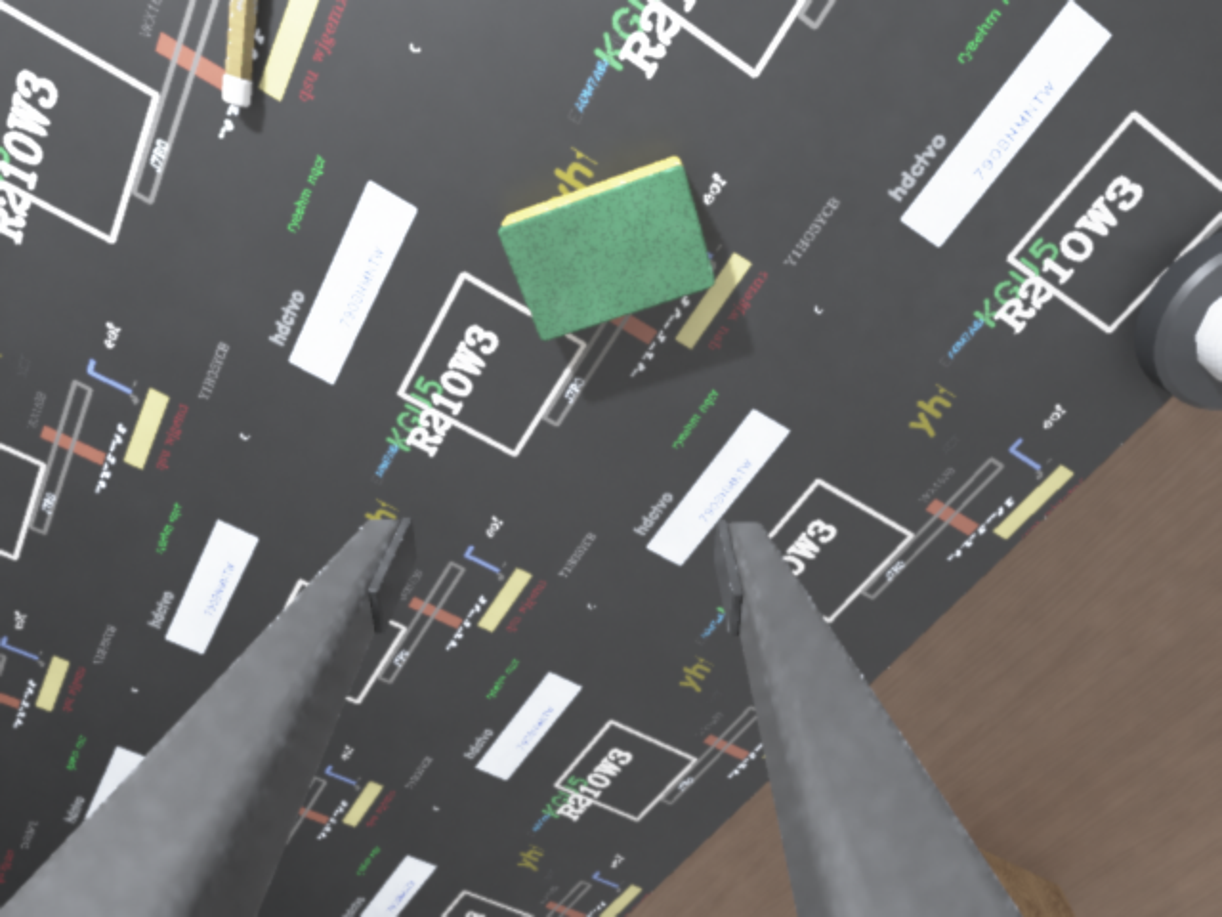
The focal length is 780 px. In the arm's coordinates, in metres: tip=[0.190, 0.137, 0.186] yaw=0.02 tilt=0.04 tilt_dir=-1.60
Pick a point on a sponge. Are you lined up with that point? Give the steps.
Sponge: pixel (608, 251)
Where the gripper would land: (596, 253)
Gap right in the picture ~ 0.005 m
Gap up in the picture ~ 0.000 m
Picture right, in the arm's axes = (cos(yaw), sin(yaw)) = (cos(0.02), sin(0.02)) = (1.000, 0.020)
Picture up, in the arm's axes = (-sin(yaw), cos(yaw)) = (-0.020, 1.000)
Move = gap right * picture right + gap up * picture up = 0.005 * (1.000, 0.020) + 0.000 * (-0.020, 1.000) = (0.005, 0.000) m
Target = tip + move = (0.190, 0.137) + (0.005, 0.000) = (0.195, 0.137) m
Distance to move = sqrt(0.005**2 + 0.000**2) = 0.005 m
Lined up (within 0.02 m)? 0.005 < 0.02, so yes
